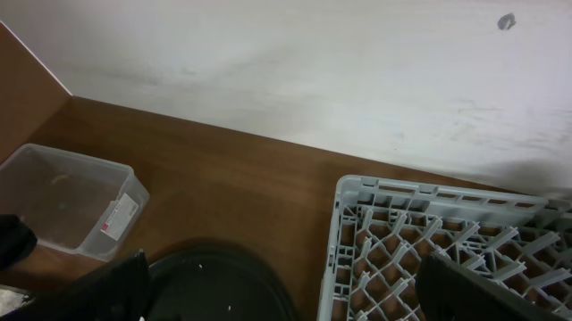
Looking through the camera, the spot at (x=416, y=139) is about 22 inches away.
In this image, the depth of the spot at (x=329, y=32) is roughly 17 inches.
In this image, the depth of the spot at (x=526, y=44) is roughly 14 inches.
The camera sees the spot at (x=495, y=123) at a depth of 18 inches.
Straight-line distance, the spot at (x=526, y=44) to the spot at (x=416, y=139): 9 inches.
